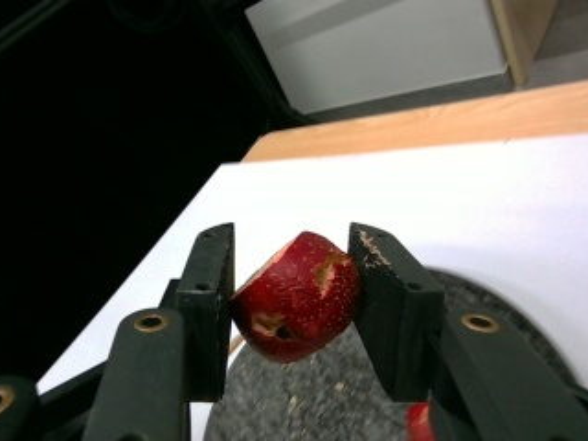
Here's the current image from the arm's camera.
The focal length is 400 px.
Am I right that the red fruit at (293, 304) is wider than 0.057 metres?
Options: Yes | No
No
